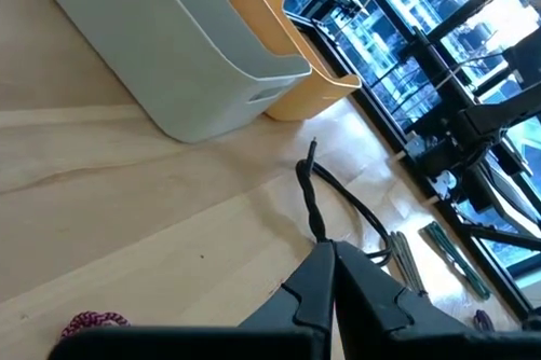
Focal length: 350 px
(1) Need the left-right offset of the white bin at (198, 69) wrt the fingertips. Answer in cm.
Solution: Around 7.4 cm left.
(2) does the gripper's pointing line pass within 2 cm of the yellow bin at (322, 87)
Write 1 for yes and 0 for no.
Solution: 0
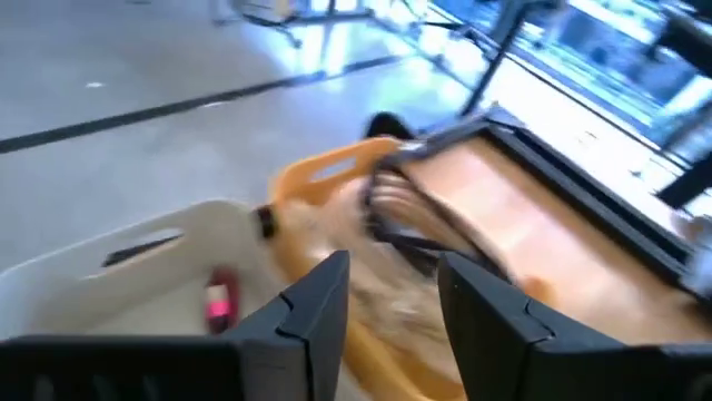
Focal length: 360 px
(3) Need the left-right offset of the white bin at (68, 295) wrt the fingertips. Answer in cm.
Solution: Around 17.5 cm left.
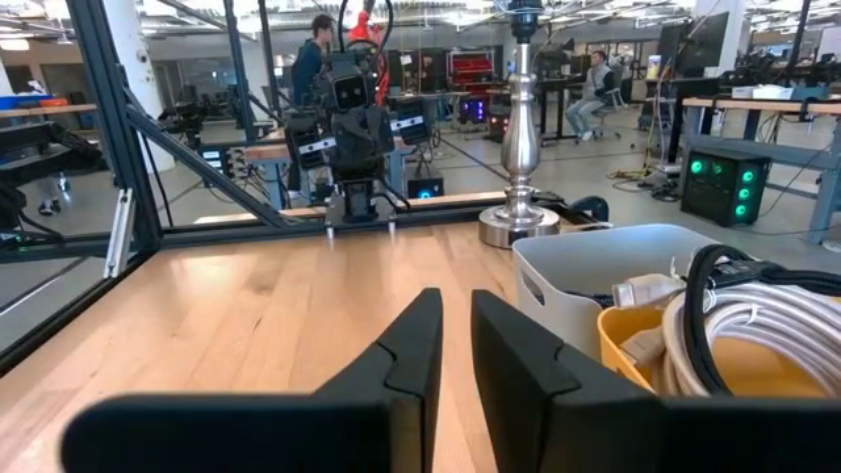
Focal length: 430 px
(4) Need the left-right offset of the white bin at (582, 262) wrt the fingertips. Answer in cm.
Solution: Around 16.6 cm right.
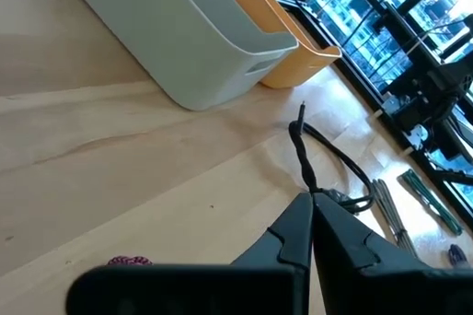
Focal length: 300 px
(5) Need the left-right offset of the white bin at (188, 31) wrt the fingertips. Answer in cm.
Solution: Around 8.1 cm left.
